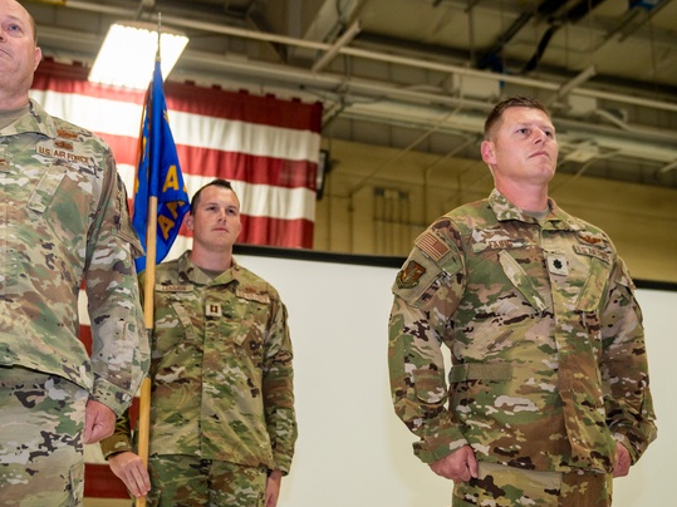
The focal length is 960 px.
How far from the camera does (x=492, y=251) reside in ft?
7.95

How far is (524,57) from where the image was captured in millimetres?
9894

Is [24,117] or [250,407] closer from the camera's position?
[24,117]

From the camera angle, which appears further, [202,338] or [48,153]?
[202,338]

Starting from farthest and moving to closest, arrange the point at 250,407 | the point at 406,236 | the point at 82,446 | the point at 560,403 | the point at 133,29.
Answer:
the point at 406,236 > the point at 133,29 > the point at 250,407 > the point at 560,403 > the point at 82,446

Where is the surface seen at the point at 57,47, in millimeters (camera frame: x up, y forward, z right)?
(1551, 7191, -2112)

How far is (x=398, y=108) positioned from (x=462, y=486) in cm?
631

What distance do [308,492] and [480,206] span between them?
107 inches

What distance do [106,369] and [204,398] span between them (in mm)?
964

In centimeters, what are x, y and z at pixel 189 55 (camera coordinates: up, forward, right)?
(151, 742, -115)

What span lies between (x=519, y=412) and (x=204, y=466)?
1.03 m

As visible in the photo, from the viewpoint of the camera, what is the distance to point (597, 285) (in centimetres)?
246

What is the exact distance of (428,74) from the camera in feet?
32.1

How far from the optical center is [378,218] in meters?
9.53

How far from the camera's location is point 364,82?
26.6ft

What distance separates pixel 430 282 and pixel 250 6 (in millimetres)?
7098

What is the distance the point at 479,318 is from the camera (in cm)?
241

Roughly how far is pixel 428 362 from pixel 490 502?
1.18 feet

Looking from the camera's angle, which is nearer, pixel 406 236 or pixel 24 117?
pixel 24 117

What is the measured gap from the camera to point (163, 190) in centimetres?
327

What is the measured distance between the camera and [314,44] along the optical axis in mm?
7354

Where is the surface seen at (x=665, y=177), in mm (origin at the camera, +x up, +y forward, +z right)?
(810, 10880, 3527)

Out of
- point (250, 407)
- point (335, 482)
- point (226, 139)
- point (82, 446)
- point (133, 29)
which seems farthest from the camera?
point (226, 139)
